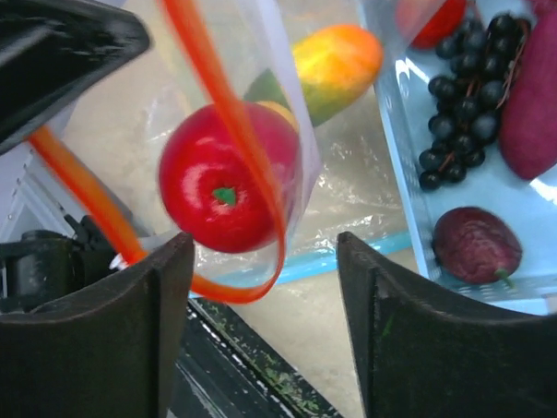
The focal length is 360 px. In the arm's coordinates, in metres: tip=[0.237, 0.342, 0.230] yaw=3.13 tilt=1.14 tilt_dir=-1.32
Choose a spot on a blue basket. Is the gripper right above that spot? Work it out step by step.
Blue basket: pixel (490, 187)
Spot straight below the gripper: (380, 254)
Offset right in the image ≈ 0.091 m
Offset up in the image ≈ 0.052 m
Image right, in the arm's axes = (cos(yaw), sin(yaw)) = (cos(3.13), sin(3.13)) = (-1.000, 0.012)
Image up, in the arm's axes = (-sin(yaw), cos(yaw)) = (-0.012, -1.000)
Move = offset right × image right + offset up × image up = 0.091 × (-1.000, 0.012) + 0.052 × (-0.012, -1.000) = (-0.092, -0.051) m
New position = tip + move = (0.237, 0.342) + (-0.092, -0.051) = (0.145, 0.291) m
Length of the move = √((-0.092)² + (-0.051)²) = 0.105 m
Lined up (within 0.02 m)? 0.105 ≥ 0.02, so no
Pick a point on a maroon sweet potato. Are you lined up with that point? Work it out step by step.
Maroon sweet potato: pixel (529, 118)
Spot straight below the gripper: (380, 254)
Offset right in the image ≈ 0.118 m
Offset up in the image ≈ 0.090 m
Image right, in the arm's axes = (cos(yaw), sin(yaw)) = (cos(3.13), sin(3.13)) = (-1.000, 0.012)
Image up, in the arm's axes = (-sin(yaw), cos(yaw)) = (-0.012, -1.000)
Move = offset right × image right + offset up × image up = 0.118 × (-1.000, 0.012) + 0.090 × (-0.012, -1.000) = (-0.119, -0.089) m
New position = tip + move = (0.237, 0.342) + (-0.119, -0.089) = (0.118, 0.253) m
Length of the move = √((-0.119)² + (-0.089)²) = 0.149 m
Lined up (within 0.02 m)? 0.149 ≥ 0.02, so no
